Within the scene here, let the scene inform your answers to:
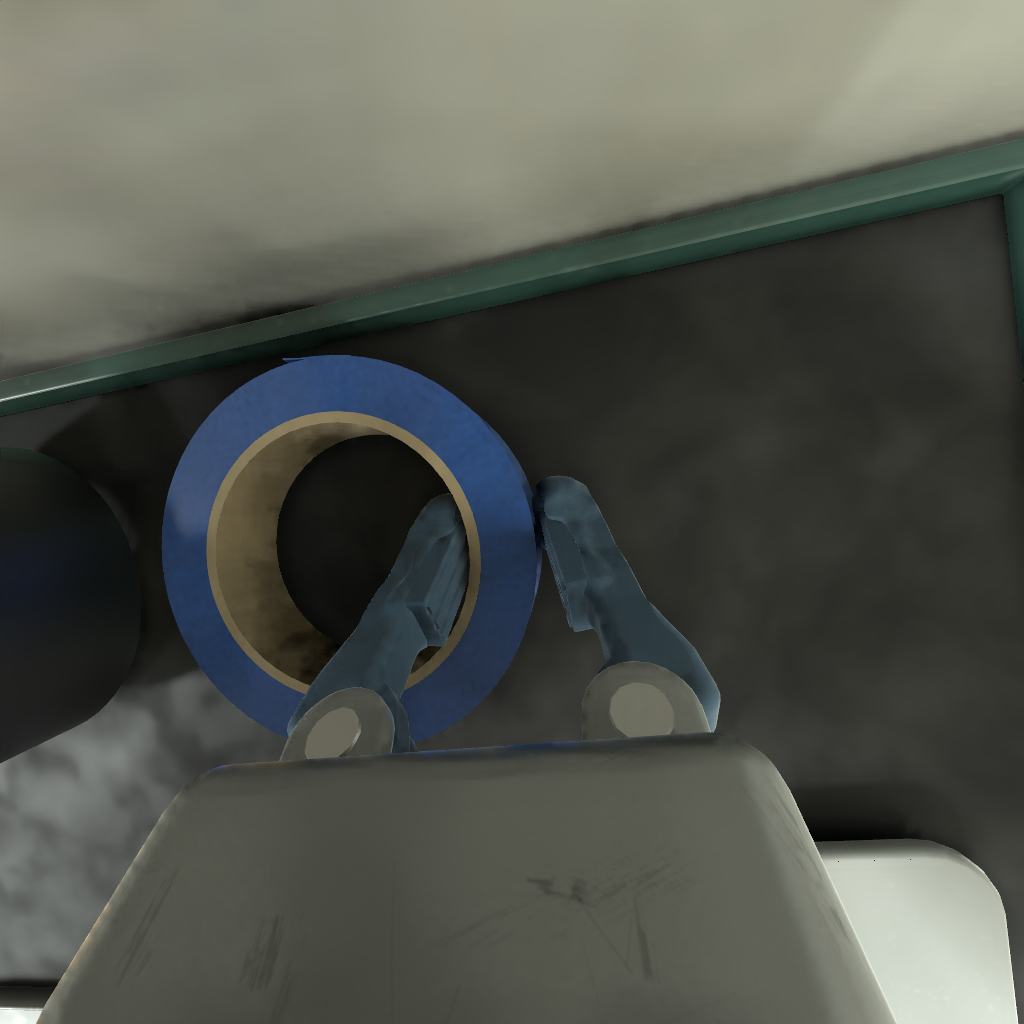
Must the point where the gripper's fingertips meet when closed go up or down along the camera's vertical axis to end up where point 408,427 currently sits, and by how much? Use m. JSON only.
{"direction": "up", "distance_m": 0.024}

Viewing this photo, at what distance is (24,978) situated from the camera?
0.189 metres

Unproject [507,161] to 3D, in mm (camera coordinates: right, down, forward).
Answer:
(-1, -84, 97)

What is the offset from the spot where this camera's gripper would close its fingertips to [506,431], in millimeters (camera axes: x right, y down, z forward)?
(-1, -31, 23)

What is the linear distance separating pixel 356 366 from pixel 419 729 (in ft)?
0.333

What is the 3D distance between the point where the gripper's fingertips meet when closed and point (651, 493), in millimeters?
54

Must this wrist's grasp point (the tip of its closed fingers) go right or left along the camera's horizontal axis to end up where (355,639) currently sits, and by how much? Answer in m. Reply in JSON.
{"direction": "left", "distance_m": 0.032}

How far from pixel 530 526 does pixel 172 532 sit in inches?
4.19

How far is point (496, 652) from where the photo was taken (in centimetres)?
10.9

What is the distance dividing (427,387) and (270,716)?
106 millimetres

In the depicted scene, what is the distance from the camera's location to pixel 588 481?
143 millimetres

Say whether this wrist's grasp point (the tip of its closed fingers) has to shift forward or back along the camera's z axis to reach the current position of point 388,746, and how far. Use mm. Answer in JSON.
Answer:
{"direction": "back", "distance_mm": 57}

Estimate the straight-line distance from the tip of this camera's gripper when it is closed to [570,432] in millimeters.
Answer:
42

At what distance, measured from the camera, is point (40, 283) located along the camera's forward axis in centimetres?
11.3

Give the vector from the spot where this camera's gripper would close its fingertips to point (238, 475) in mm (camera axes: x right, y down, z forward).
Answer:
(-77, -12, -7)

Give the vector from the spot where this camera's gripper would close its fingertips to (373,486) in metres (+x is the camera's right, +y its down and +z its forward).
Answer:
(-0.051, -0.011, 0.031)

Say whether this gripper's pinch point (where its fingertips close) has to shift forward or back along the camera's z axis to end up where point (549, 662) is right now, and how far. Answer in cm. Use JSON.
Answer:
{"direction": "forward", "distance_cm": 2.6}

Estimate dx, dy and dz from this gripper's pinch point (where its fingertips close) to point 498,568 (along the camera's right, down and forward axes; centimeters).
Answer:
(-0.2, 1.4, -1.6)

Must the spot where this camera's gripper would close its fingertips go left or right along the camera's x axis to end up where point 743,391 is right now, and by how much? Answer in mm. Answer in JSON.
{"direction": "right", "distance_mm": 79}

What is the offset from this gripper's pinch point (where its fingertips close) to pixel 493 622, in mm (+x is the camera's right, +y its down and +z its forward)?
(-4, 28, -15)
